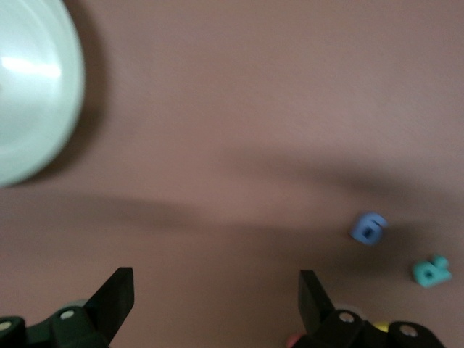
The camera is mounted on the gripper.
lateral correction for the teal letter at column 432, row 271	Right
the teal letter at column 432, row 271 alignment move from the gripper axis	Right: 22.4 centimeters and down: 5.1 centimeters
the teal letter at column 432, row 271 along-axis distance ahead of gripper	13.2 centimeters
